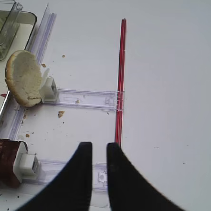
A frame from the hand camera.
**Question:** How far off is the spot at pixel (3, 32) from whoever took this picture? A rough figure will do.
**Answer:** 43 cm.

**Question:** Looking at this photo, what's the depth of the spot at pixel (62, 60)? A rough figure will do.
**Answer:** 46 cm.

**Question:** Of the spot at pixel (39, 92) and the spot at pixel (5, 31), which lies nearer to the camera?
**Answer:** The spot at pixel (39, 92).

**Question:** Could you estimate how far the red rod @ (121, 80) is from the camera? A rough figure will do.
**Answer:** 43 cm.

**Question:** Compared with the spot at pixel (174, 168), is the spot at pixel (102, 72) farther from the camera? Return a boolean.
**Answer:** True

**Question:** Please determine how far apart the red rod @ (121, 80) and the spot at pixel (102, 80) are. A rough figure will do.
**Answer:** 4 cm.

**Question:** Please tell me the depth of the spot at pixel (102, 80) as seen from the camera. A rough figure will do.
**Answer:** 43 cm.

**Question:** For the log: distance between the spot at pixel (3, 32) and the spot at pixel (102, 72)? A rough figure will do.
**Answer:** 20 cm.

